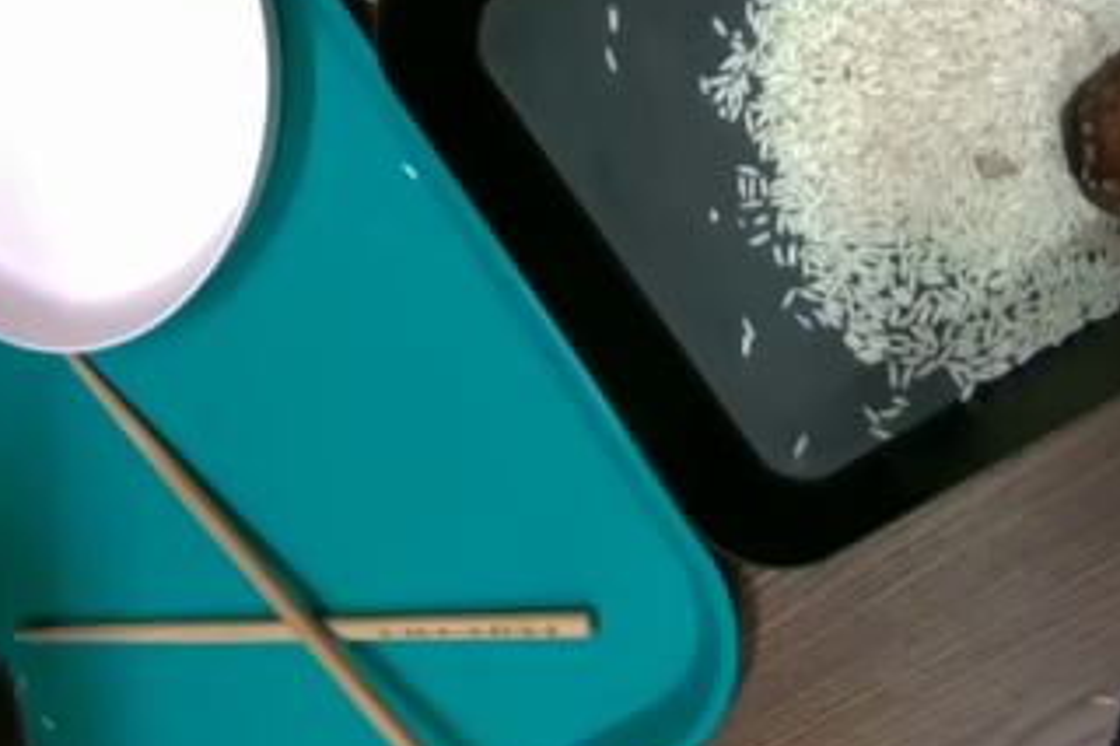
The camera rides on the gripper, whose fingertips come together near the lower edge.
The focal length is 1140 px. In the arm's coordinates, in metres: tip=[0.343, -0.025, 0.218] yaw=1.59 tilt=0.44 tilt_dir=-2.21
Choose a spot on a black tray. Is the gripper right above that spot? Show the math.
Black tray: pixel (778, 516)
Going straight down, the gripper lands at: (863, 303)
Gap right in the picture ≈ -0.019 m
Gap up in the picture ≈ -0.059 m
Picture right, in the arm's axes = (cos(yaw), sin(yaw)) = (cos(1.59), sin(1.59)) = (-0.019, 1.000)
Picture up, in the arm's axes = (-sin(yaw), cos(yaw)) = (-1.000, -0.019)
Move = gap right × picture right + gap up × picture up = -0.019 × (-0.019, 1.000) + (-0.059) × (-1.000, -0.019) = (0.059, -0.018) m
Target = tip + move = (0.343, -0.025) + (0.059, -0.018) = (0.402, -0.043) m
Distance to move = √(0.059² + (-0.018)²) = 0.062 m
Lined up (within 0.02 m)? 0.062 ≥ 0.02, so no
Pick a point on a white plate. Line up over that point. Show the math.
White plate: pixel (50, 47)
Going straight down, the gripper lands at: (863, 303)
Gap right in the picture ≈ -0.273 m
Gap up in the picture ≈ 0.070 m
Picture right, in the arm's axes = (cos(yaw), sin(yaw)) = (cos(1.59), sin(1.59)) = (-0.019, 1.000)
Picture up, in the arm's axes = (-sin(yaw), cos(yaw)) = (-1.000, -0.019)
Move = gap right × picture right + gap up × picture up = -0.273 × (-0.019, 1.000) + 0.070 × (-1.000, -0.019) = (-0.065, -0.274) m
Target = tip + move = (0.343, -0.025) + (-0.065, -0.274) = (0.278, -0.299) m
Distance to move = √((-0.065)² + (-0.274)²) = 0.282 m
Lined up before moving (within 0.02 m)? 0.282 ≥ 0.02, so no
